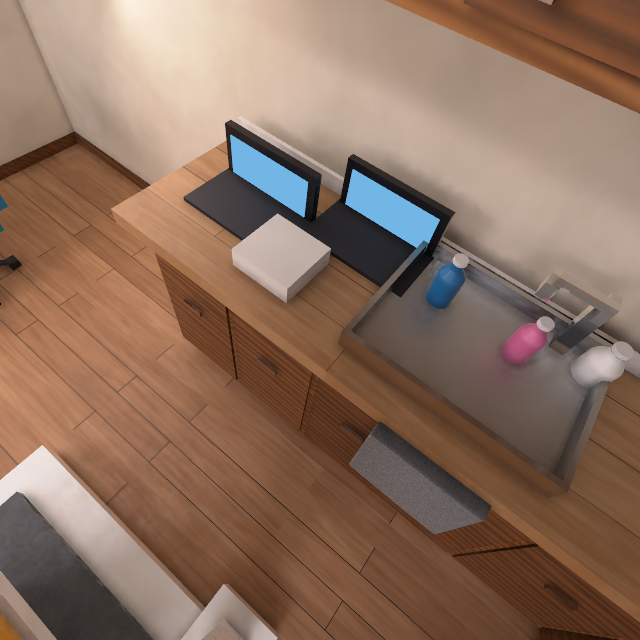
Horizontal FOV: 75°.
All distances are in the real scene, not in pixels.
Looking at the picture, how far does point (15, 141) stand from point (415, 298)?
10.060ft

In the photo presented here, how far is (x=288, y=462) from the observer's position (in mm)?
2108

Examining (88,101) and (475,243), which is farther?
(88,101)

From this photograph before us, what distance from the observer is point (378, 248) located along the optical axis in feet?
4.961

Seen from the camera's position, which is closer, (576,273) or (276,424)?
(576,273)

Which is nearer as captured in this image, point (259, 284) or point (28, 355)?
point (259, 284)

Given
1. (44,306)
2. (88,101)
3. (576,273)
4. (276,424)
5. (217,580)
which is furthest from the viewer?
(88,101)

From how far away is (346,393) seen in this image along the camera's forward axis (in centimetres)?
125.5

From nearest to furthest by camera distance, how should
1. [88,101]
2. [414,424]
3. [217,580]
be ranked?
[414,424] < [217,580] < [88,101]

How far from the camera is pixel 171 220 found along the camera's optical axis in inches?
58.97

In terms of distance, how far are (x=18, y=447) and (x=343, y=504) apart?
1609 mm

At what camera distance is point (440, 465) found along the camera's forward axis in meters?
1.173

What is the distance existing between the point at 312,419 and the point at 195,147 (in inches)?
63.43

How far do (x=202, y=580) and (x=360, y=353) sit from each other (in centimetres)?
133.7

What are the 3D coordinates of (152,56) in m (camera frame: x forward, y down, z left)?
(2.011, -1.285, 0.817)

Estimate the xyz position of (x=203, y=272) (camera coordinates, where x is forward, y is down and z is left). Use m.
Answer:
(1.390, -0.160, 0.393)

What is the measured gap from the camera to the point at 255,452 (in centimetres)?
211.7

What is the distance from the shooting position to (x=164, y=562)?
5.980ft

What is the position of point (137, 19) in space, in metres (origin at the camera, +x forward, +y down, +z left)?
(1.907, -1.390, 0.844)

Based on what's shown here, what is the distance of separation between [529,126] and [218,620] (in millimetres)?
1992

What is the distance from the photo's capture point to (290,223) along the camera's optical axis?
1445mm

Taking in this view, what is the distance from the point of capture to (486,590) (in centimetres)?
190.2

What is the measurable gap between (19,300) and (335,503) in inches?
84.56
